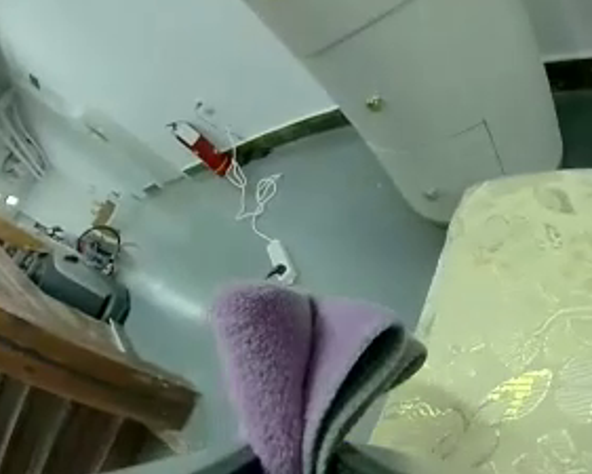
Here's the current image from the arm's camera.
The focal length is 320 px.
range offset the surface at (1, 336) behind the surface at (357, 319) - 0.494 m
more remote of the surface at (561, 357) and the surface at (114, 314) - The surface at (114, 314)
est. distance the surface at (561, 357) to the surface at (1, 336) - 0.993 m
